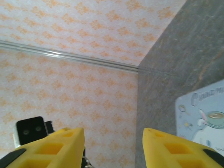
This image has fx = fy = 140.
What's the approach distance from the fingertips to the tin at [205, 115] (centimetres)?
9.3 centimetres.
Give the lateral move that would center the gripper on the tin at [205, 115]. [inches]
5.4 inches right.
